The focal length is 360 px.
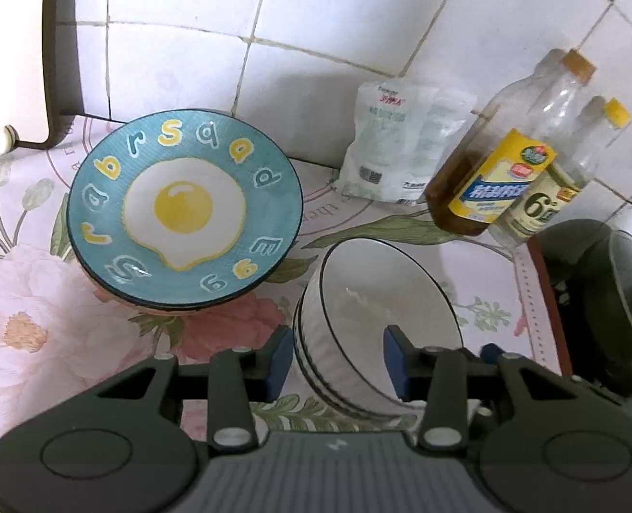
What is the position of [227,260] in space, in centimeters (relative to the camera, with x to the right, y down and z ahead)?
(-7.1, 0.3, 28.1)

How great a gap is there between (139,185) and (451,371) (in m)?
0.30

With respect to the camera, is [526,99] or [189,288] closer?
[189,288]

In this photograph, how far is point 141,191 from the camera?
0.941 feet

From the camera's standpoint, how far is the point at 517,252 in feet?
1.45

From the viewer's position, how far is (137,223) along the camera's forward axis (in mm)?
272

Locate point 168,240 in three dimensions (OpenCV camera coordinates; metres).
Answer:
(-0.120, -0.012, 0.275)

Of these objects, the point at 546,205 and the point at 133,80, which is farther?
the point at 546,205

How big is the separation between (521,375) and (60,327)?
30.3 cm

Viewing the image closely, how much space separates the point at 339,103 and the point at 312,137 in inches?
2.14

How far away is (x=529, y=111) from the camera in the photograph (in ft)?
0.94

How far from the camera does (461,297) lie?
1.214ft

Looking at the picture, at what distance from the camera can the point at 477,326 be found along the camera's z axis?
35.6 cm

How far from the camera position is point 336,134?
382mm

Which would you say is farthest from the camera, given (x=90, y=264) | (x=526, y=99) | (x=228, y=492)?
(x=526, y=99)

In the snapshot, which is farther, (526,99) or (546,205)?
(546,205)

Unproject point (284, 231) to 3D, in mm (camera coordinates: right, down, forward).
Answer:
(-26, -21, 290)

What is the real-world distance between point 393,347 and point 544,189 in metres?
0.36

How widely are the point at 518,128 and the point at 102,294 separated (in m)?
0.41

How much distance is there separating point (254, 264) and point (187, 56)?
0.22 meters

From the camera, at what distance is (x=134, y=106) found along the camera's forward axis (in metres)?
0.34

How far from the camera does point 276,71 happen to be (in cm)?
31.6

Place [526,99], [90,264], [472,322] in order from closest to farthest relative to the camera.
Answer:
[90,264], [526,99], [472,322]
